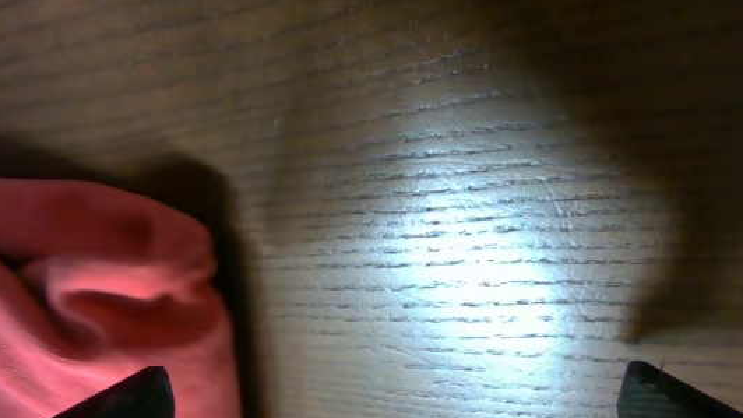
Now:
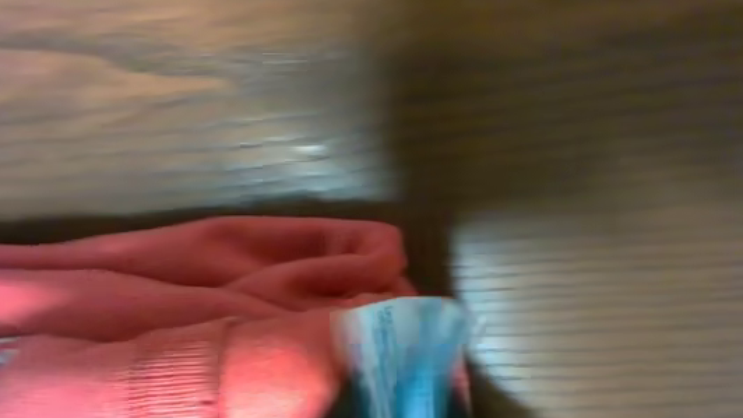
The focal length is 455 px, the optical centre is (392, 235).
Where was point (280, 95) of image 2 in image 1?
out of view
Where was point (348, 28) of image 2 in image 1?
out of view
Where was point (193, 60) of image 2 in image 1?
out of view
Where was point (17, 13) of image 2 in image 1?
out of view
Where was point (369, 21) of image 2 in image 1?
out of view
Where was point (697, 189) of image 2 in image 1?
out of view
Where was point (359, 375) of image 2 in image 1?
moved
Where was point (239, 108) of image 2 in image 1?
out of view
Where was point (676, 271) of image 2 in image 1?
out of view
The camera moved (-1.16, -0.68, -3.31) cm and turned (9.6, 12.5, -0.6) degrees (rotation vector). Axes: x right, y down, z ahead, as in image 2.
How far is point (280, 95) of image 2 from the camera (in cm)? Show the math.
In image 1: out of view, so can't triangulate
Depth by eye ≈ 11.6 cm
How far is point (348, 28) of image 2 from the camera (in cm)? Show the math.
In image 1: out of view, so can't triangulate
Depth by eye ≈ 11.0 cm
